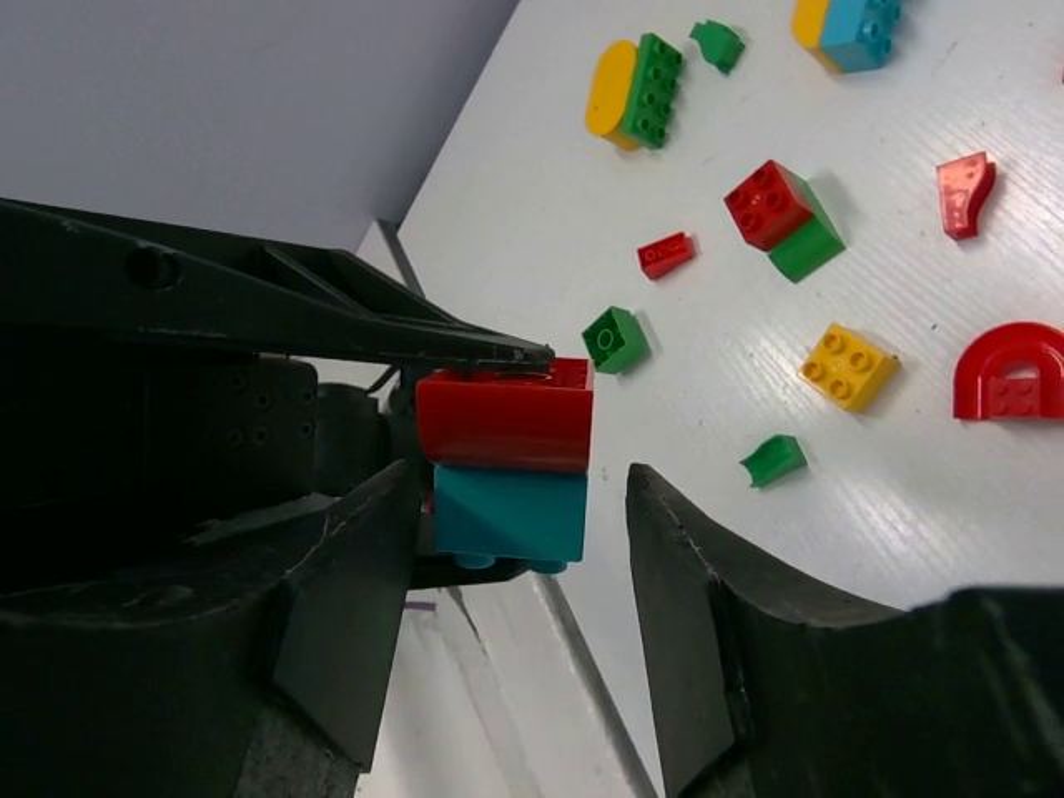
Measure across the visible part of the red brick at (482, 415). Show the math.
True size ~ 3.3 cm
Edge pixels: (418, 415), (591, 415)
Size in the image = 591 - 418 = 173 px
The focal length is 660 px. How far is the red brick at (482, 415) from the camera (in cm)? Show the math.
Depth = focal length * true size / size in the image = 660 * 3.3 / 173 = 12.6 cm
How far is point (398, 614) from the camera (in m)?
0.133
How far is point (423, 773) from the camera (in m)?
0.586
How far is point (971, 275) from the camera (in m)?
0.291
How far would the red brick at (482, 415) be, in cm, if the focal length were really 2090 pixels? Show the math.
Depth = focal length * true size / size in the image = 2090 * 3.3 / 173 = 39.9 cm
